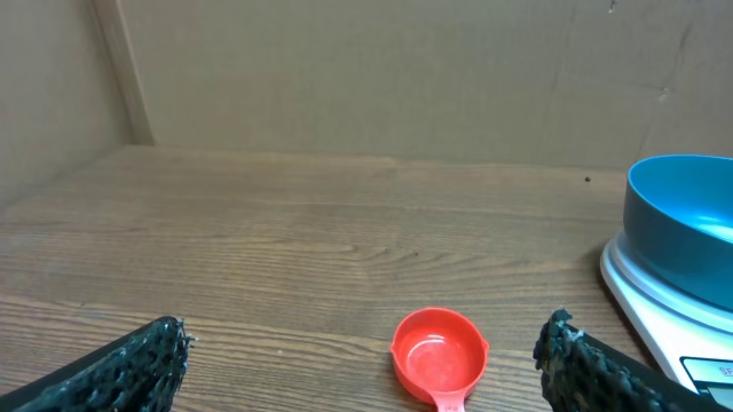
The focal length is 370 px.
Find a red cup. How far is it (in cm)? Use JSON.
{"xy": [439, 349], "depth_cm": 27.8}
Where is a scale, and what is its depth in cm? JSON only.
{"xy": [683, 326], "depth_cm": 27.9}
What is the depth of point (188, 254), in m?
0.40
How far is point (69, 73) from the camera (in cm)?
58.6
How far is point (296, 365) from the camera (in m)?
0.28
